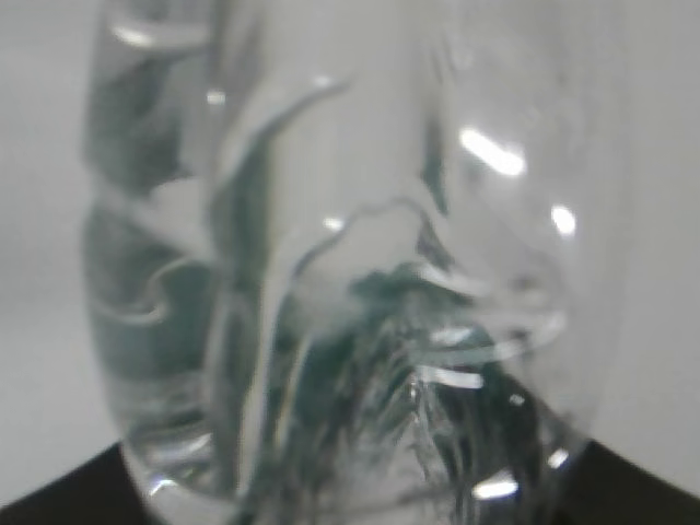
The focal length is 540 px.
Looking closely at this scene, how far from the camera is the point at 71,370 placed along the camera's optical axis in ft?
1.157

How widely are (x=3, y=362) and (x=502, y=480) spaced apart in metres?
0.333

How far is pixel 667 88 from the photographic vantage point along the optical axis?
341mm

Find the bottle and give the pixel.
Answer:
(350, 273)

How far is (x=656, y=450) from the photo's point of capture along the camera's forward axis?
33.8 centimetres

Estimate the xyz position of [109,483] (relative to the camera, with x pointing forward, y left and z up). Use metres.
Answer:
(0.066, 0.030, -0.030)

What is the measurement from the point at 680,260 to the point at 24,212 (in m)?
0.393

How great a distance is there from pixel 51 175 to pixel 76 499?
0.990 feet

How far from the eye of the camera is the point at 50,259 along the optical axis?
0.331 meters

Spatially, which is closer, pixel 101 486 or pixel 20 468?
pixel 101 486

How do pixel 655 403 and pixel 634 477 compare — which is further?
pixel 655 403

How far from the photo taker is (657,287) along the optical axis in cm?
33.9

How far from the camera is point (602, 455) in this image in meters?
0.072

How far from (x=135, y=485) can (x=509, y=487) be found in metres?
0.049

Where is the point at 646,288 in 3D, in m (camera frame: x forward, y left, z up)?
(0.341, -0.185, -0.029)

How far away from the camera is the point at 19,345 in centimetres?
32.4

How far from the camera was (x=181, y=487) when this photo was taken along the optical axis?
0.071 meters

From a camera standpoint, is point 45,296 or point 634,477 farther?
point 45,296
